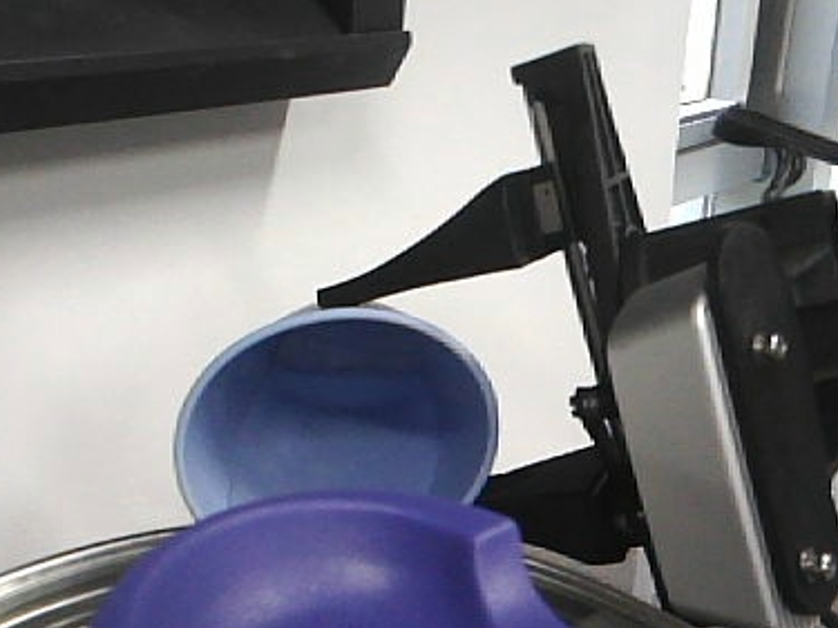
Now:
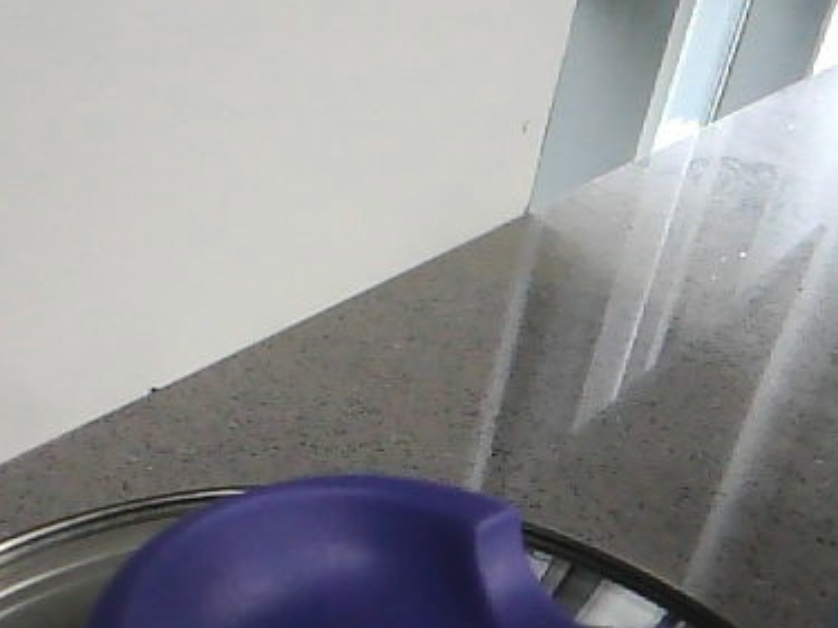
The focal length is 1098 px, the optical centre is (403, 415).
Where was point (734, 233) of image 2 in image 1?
out of view
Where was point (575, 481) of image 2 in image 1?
out of view
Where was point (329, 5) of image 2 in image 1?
[455, 303]
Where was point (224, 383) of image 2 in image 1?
hidden
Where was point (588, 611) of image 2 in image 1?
out of view
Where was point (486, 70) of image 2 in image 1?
hidden
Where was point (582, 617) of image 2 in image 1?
out of view
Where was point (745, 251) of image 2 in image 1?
out of view
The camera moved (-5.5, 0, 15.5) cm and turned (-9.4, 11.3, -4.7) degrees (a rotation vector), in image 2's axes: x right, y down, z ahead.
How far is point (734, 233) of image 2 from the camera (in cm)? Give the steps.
Same point in image 1: out of view, so can't triangulate
Estimated depth ~ 76.7 cm
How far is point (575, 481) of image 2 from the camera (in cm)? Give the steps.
Same point in image 1: out of view, so can't triangulate
Estimated depth ~ 48.4 cm
